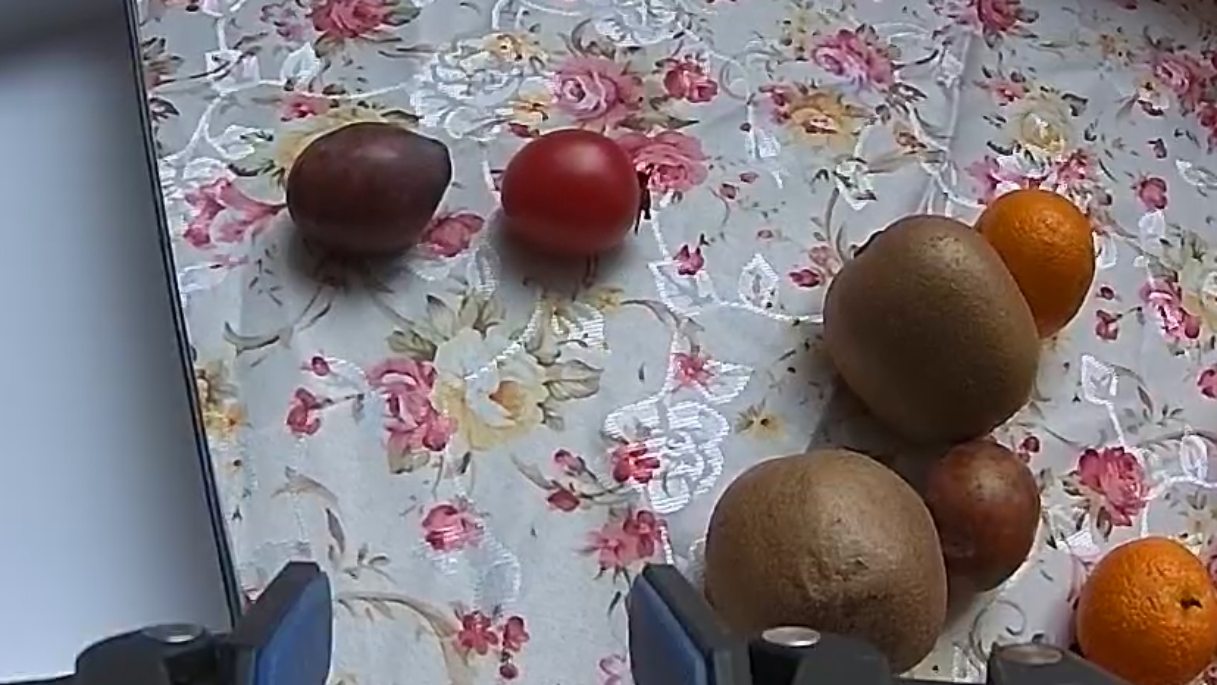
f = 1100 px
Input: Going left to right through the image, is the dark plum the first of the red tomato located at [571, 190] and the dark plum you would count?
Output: yes
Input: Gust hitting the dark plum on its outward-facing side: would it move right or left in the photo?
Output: right
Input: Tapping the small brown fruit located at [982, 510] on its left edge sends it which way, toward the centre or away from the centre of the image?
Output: away from the centre
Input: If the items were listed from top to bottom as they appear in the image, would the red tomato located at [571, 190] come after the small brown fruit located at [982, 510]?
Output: no
